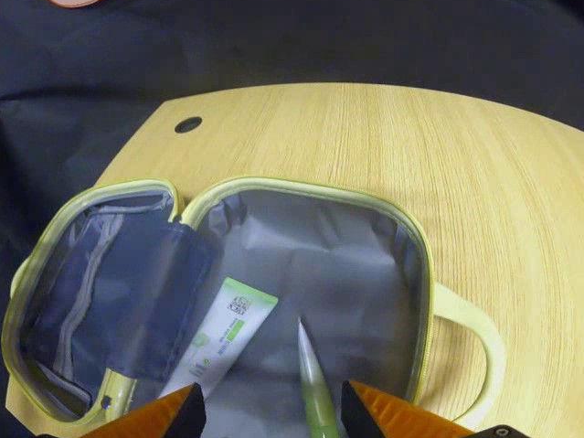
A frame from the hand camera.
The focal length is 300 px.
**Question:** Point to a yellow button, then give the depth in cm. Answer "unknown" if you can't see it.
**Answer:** unknown

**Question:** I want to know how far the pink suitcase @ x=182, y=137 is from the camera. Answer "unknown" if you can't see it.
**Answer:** unknown

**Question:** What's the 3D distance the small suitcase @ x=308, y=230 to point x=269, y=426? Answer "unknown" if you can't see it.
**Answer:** 21.5 centimeters

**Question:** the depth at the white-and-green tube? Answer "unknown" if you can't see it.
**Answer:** 24.2 centimeters

